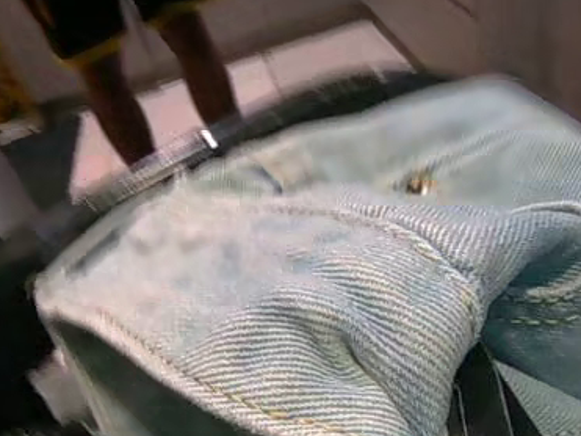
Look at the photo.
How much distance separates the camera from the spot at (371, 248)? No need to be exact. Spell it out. Four inches.
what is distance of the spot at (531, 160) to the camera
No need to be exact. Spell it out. Six inches.
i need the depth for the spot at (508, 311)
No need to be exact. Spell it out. Four inches.
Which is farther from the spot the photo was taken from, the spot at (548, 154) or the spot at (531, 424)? The spot at (548, 154).
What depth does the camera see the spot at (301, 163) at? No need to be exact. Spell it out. Six inches.
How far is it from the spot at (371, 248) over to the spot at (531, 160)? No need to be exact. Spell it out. Three inches.
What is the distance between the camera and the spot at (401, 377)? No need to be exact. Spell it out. Three inches.
